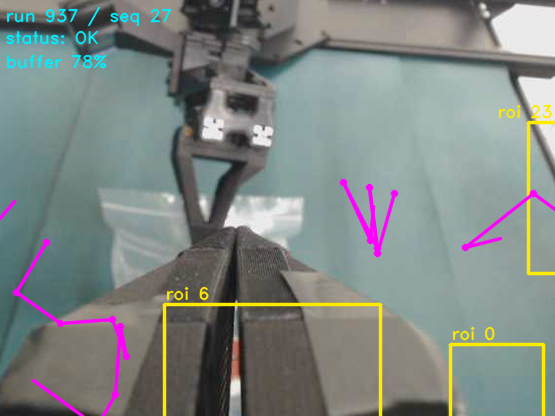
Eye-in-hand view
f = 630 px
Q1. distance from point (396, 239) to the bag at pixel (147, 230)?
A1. approx. 19.1 centimeters

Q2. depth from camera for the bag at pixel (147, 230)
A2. approx. 47.1 centimeters

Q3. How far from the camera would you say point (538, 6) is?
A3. approx. 83.9 centimeters

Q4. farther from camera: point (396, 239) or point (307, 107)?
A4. point (307, 107)

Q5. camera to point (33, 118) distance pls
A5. approx. 55.7 centimeters

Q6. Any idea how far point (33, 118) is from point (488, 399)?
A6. approx. 43.6 centimeters

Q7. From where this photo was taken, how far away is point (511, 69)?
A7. approx. 71.8 centimeters

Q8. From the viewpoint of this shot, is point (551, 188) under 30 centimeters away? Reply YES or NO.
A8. NO

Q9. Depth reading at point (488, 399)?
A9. approx. 39.6 centimeters

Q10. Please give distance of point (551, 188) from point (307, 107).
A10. approx. 23.3 centimeters

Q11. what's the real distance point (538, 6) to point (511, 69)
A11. approx. 18.2 centimeters

